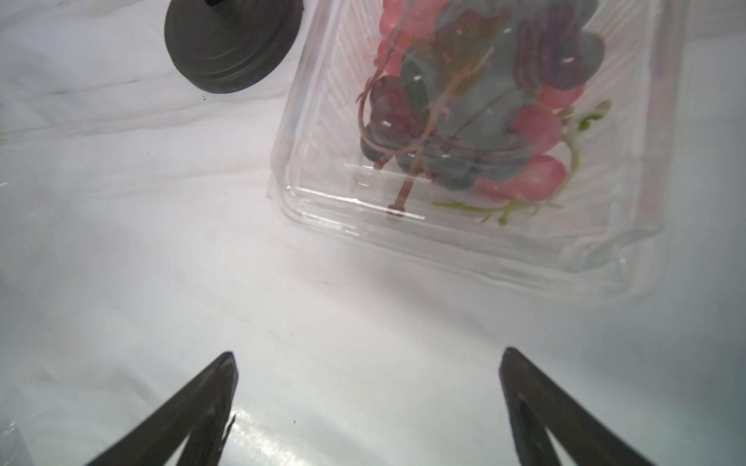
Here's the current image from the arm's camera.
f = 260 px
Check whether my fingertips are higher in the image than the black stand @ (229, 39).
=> no
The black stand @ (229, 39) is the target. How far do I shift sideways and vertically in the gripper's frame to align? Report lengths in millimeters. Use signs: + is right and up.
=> -99, 115
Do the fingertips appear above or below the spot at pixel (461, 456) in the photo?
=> above
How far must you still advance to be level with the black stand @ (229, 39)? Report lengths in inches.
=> 6.3
